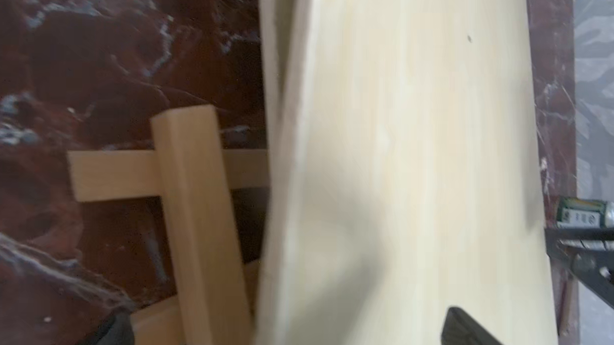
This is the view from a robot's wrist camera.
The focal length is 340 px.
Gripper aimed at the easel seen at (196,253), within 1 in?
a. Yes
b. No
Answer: b.
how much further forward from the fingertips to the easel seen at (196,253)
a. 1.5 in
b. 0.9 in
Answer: a.
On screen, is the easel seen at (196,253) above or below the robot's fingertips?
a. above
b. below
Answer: a.
